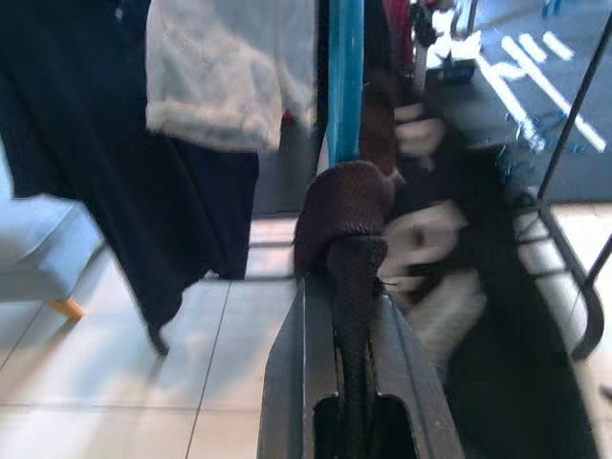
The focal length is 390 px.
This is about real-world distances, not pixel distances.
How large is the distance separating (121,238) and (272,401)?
66.2 centimetres

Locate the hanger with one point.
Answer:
(345, 77)

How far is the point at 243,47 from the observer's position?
52.2 centimetres

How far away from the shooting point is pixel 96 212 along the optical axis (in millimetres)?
605

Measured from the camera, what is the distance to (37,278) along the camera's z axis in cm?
86.8

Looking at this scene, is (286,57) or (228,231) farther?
(228,231)

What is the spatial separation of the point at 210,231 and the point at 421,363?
70.4cm

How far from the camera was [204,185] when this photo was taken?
0.68m

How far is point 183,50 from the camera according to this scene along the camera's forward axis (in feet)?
1.50

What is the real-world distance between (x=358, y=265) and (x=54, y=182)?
62.4 centimetres

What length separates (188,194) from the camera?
669mm

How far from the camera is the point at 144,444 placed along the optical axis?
78.4 centimetres

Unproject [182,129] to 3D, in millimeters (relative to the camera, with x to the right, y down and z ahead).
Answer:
(-151, -116, 475)

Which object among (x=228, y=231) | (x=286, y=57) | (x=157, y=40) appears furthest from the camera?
(x=228, y=231)

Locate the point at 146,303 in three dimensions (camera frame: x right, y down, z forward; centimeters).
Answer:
(-31.6, 16.0, 77.1)

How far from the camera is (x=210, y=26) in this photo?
0.48 metres

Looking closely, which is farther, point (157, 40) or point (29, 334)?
point (29, 334)

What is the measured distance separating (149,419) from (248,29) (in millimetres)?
778
